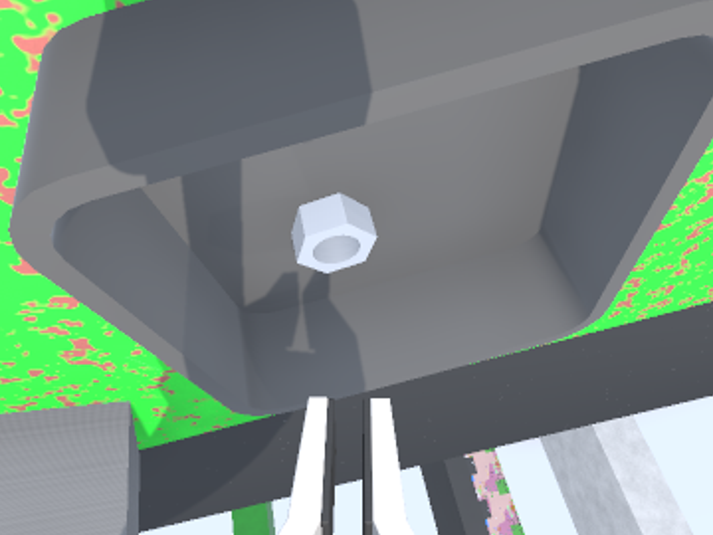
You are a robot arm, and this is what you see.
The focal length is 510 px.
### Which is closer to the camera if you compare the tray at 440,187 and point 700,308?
tray at 440,187

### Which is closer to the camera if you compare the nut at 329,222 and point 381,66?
point 381,66

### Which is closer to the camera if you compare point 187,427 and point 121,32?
point 121,32

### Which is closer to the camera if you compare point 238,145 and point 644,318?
point 238,145

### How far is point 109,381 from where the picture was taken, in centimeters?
26.5

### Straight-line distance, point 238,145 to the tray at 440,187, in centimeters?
10.8

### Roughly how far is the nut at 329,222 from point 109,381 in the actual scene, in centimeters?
16.9

